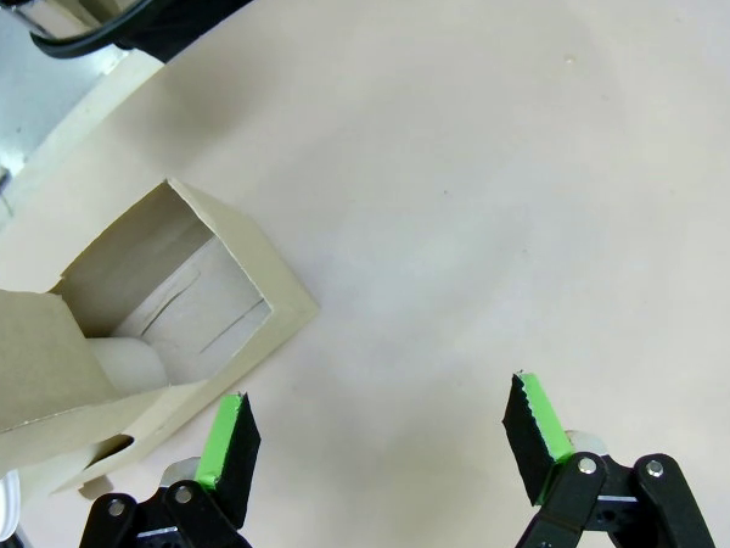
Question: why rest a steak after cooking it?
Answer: So the juices redistribute

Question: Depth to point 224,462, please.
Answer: 10 centimetres

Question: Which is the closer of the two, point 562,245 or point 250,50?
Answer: Point 562,245

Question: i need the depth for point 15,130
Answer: 137 centimetres

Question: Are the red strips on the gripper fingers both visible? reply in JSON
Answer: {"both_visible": true, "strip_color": "green", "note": "the strips are green, not red"}

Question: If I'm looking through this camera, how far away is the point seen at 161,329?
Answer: 28 centimetres

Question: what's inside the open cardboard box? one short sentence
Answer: A rounded white object is sitting inside the box.

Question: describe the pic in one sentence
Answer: A two-fingered black gripper with green strips is open above a pale surface, with an open cardboard box on the left and a dark-rimmed object at the top left.

